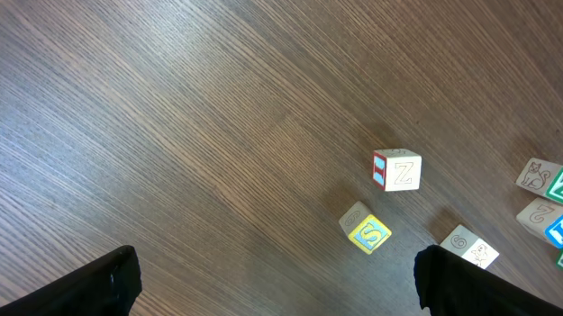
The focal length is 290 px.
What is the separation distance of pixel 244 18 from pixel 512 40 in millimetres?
234

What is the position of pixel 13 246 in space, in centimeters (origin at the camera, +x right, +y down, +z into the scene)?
(-24.3, 8.0, 26.4)

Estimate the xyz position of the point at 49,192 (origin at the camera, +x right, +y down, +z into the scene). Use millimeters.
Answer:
(-203, 30, 255)

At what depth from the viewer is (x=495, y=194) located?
29.0cm

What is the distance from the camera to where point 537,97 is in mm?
269

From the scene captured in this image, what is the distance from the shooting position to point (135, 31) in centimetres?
23.0

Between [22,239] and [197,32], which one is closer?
[197,32]

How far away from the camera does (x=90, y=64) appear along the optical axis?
9.19 inches

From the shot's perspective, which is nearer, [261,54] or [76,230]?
[261,54]

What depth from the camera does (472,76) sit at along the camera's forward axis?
0.851 feet

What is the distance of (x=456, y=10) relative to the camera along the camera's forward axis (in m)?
0.245

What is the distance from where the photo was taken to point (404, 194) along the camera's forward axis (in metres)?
0.282

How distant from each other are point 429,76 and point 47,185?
1.144 ft

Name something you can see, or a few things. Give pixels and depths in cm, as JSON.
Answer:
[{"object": "yellow cube", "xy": [367, 231], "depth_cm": 25.3}]

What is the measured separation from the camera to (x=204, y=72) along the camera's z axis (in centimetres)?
24.2

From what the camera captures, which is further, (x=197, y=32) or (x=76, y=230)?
(x=76, y=230)

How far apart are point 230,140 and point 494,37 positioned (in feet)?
0.817

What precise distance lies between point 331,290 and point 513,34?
0.960 feet
